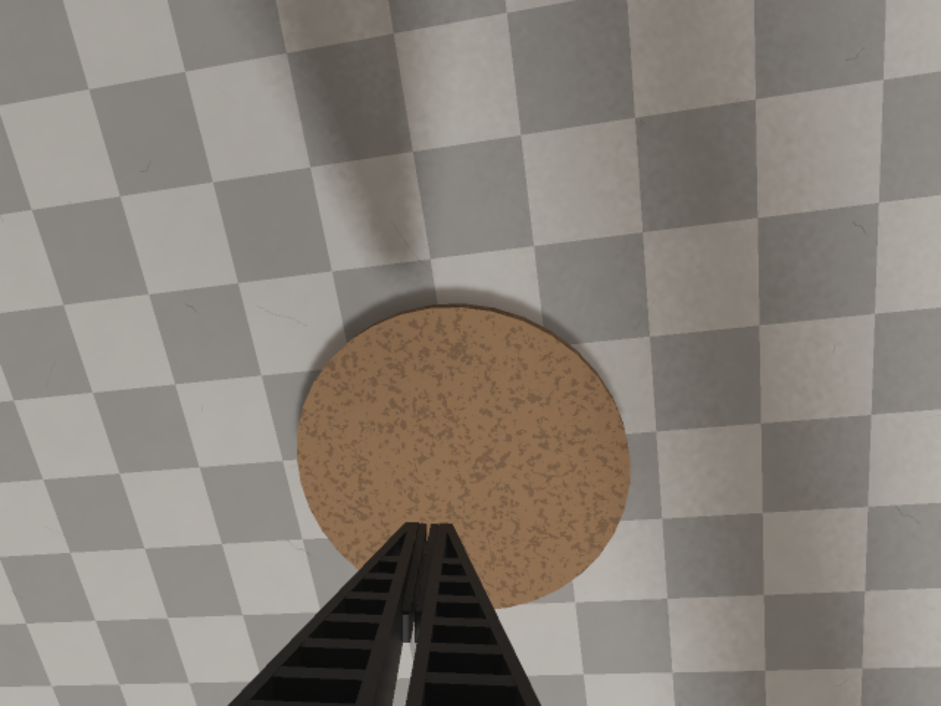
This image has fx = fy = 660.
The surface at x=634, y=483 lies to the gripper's right.
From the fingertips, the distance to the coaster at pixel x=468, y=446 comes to 41 mm.
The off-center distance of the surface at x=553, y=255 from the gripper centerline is 28 mm to the right.
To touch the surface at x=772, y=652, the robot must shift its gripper 93 mm to the right, 57 mm down and 41 mm forward.
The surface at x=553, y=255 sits 161 mm from the camera.
